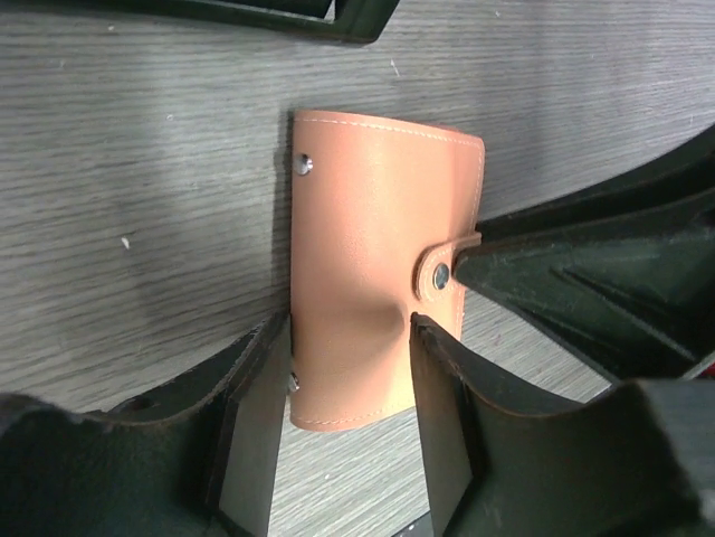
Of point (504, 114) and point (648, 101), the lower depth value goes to point (504, 114).
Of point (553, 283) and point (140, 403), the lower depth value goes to point (140, 403).
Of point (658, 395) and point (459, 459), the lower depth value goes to point (658, 395).
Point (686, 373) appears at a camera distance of 5.3 in.
